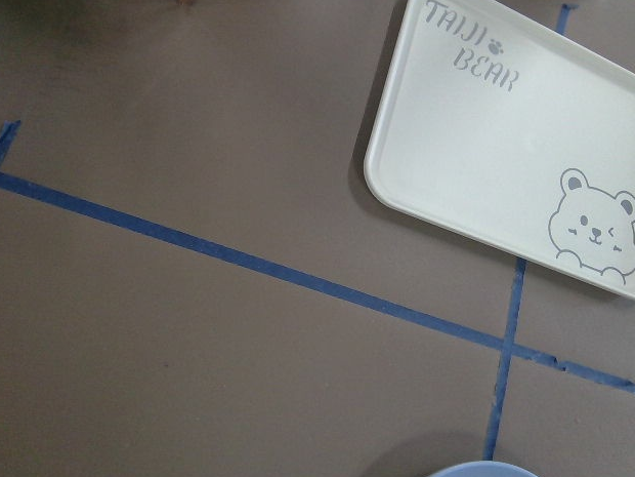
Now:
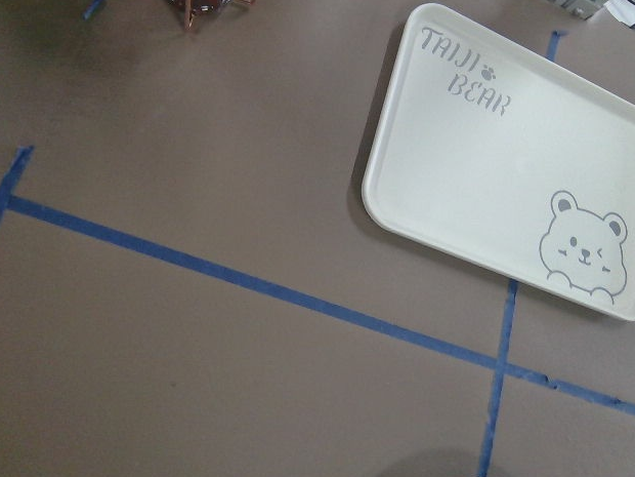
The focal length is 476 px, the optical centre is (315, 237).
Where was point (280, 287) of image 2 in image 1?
[278, 267]
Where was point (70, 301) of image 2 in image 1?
[60, 280]
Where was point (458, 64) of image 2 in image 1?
[464, 37]
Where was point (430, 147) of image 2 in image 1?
[434, 122]
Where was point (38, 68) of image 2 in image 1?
[26, 40]
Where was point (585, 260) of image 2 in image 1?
[596, 239]
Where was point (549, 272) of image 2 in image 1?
[558, 251]
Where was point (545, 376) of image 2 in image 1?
[554, 358]
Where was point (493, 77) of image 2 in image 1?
[500, 51]
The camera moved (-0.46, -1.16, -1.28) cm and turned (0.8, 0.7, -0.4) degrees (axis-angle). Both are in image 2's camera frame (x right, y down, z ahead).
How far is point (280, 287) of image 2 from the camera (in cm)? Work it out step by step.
In image 1: (278, 267)
Lens distortion: small
Corrected for the turn = (278, 267) rotated by (-0.8, -0.7, 0.4) degrees = (272, 273)
Shift in y = 273 - 287 = -14 px
Pixels from centre = 273 - 237 = 36 px
Depth = (focal length * move down - pixels from centre * move ahead) / shift = (476 * (-1.16) - 36 * (-1.28)) / (-14) = (-552.16 - (-46.08)) / (-14) = -506.08 / (-14) = 36.1 cm
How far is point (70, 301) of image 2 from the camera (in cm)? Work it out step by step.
In image 1: (60, 280)
Lens distortion: small
Corrected for the turn = (60, 280) rotated by (-0.8, -0.7, 0.4) degrees = (52, 285)
Shift in x = 52 - 70 = -18 px
Pixels from centre = 52 - 315 = -263 px
Depth = (focal length * move right - pixels from centre * move ahead) / shift = (476 * (-0.46) - (-263) * (-1.28)) / (-18) = (-218.96 - 336.64) / (-18) = -555.6 / (-18) = 30.9 cm
